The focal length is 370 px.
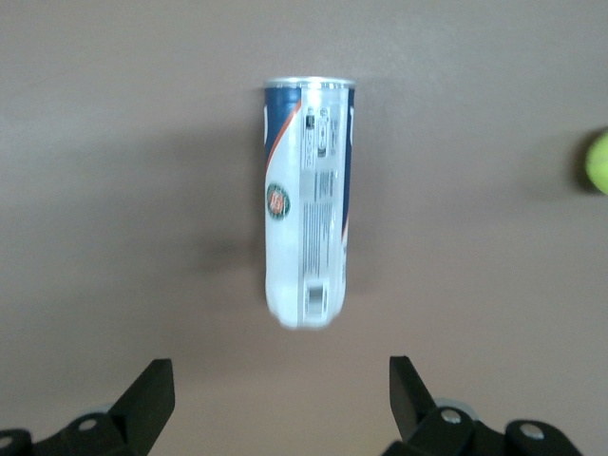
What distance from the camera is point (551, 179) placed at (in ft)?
1.135

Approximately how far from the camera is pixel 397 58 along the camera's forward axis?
1.017 ft

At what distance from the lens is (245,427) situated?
431 mm

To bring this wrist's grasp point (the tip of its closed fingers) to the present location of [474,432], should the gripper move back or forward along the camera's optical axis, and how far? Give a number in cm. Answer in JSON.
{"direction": "back", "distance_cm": 6.5}

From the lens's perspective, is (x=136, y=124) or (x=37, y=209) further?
(x=37, y=209)

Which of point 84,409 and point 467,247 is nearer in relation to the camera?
point 467,247

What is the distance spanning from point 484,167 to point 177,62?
11.37 inches

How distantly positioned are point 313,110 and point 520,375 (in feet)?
1.247

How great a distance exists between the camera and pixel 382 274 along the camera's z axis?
1.223 feet

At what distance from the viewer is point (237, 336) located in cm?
39.2

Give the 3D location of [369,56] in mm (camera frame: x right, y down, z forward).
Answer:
(53, -146, 309)

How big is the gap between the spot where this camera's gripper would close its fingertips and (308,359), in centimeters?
25.3

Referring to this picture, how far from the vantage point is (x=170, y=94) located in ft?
1.034

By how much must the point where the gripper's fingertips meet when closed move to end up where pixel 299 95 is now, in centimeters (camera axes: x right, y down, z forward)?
(0.6, -15.4, 9.4)

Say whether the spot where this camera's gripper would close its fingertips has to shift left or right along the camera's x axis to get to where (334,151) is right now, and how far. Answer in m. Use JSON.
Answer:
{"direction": "right", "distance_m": 0.032}

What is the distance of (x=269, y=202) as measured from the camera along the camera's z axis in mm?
293

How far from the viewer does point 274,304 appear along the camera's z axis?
320 millimetres

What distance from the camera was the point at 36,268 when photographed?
1.193ft

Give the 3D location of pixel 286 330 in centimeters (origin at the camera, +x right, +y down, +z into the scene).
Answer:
(-2.1, 10.7, 39.0)

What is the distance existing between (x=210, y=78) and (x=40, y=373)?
14.56 inches

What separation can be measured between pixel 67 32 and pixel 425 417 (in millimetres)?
370

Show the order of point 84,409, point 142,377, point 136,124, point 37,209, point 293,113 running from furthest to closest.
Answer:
point 84,409 → point 37,209 → point 136,124 → point 293,113 → point 142,377

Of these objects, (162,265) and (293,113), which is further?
(162,265)

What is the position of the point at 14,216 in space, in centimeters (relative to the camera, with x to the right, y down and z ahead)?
(-27.8, -1.3, 34.7)

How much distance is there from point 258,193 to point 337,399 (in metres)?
0.255

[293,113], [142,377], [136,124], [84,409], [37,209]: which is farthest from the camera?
[84,409]

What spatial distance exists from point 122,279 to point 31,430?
23.2cm
